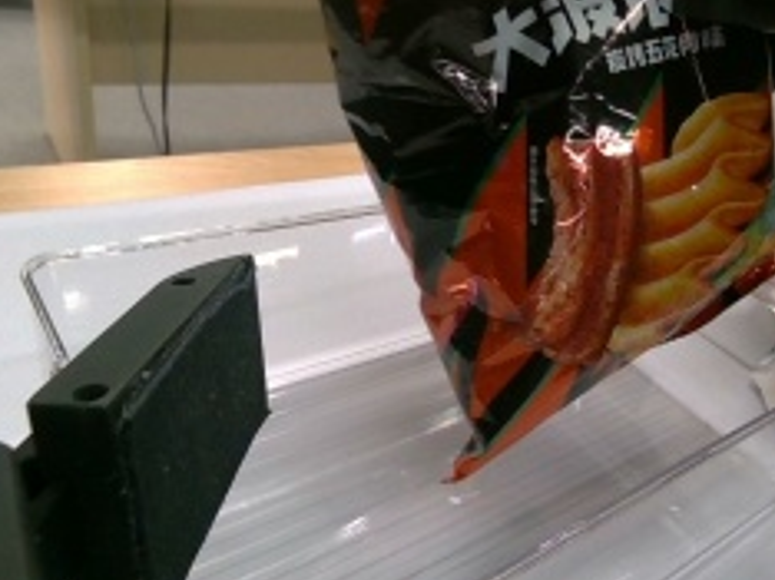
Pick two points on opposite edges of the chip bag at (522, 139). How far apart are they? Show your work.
Real size ≈ 12.3 cm
Edge pixels: (377, 184), (766, 65)
Size in pixels = √((766 − 377)² + (184 − 65)²) = 407 px
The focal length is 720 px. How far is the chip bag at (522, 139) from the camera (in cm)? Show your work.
Distance = focal length × real size / size in pixels = 720 × 12.3 / 407 = 21.8 cm
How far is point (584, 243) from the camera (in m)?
0.205
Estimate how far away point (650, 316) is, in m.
0.216
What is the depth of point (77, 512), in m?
0.068
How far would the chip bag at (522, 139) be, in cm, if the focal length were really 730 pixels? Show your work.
Distance = focal length × real size / size in pixels = 730 × 12.3 / 407 = 22.1 cm
